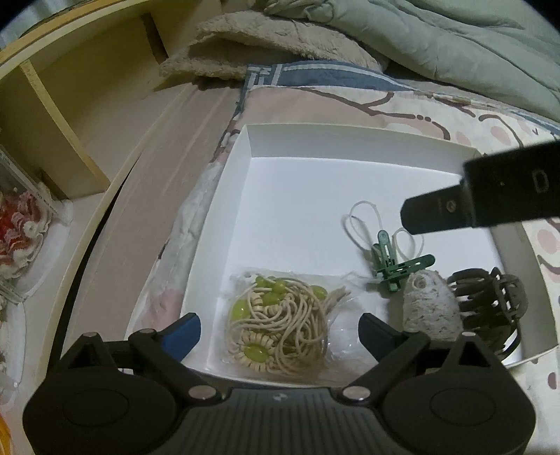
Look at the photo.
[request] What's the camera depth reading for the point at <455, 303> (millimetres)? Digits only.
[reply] 164
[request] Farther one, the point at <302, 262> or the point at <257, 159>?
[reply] point at <257, 159>
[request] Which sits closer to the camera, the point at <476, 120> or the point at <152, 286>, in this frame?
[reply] point at <152, 286>
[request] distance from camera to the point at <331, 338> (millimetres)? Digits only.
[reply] 198
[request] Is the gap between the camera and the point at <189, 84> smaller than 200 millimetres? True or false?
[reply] false
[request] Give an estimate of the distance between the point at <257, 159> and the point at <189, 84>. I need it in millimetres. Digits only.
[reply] 373
